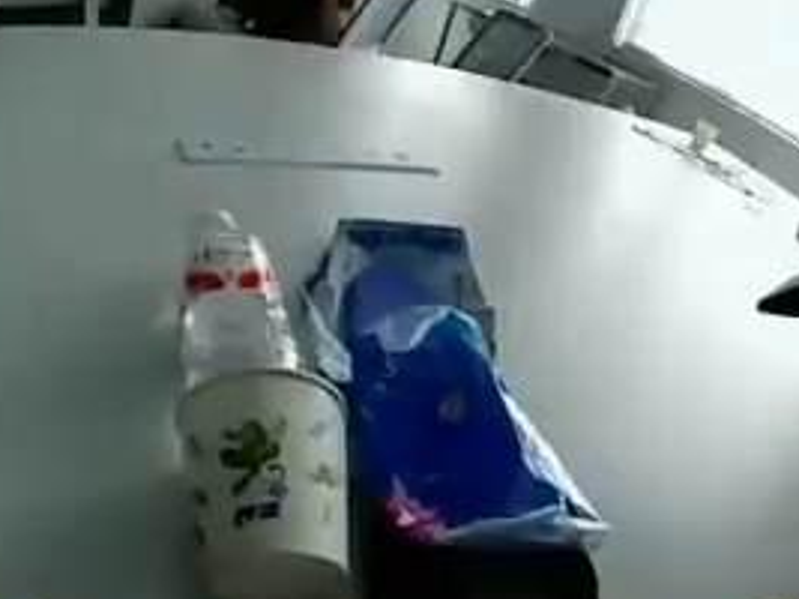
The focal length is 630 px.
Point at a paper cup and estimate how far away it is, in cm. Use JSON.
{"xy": [261, 435], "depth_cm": 22.9}
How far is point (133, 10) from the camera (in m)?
2.59
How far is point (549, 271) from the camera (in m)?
0.58
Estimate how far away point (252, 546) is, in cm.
20.1
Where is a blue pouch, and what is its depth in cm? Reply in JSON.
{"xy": [456, 459], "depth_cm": 27.7}
